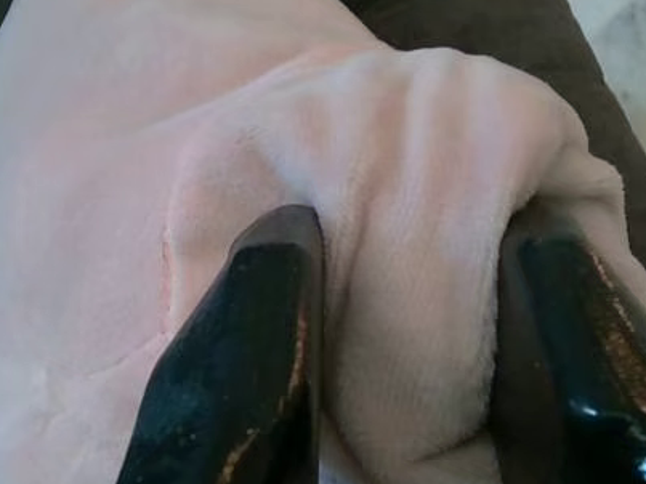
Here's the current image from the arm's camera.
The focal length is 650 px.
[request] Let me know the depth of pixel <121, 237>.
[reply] Pixel <121, 237> has a depth from the camera of 12.5 cm.
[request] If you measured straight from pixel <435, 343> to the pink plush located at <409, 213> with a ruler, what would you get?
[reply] The 3D distance between pixel <435, 343> and the pink plush located at <409, 213> comes to 1.8 cm.
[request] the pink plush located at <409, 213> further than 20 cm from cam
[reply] No
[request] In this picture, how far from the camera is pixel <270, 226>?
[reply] The camera's distance to pixel <270, 226> comes out to 8.6 cm.
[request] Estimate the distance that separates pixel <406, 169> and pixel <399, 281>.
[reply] The real-world distance between pixel <406, 169> and pixel <399, 281> is approximately 1.7 cm.
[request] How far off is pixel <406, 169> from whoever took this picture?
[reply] The distance between the lens and pixel <406, 169> is 8.9 cm.
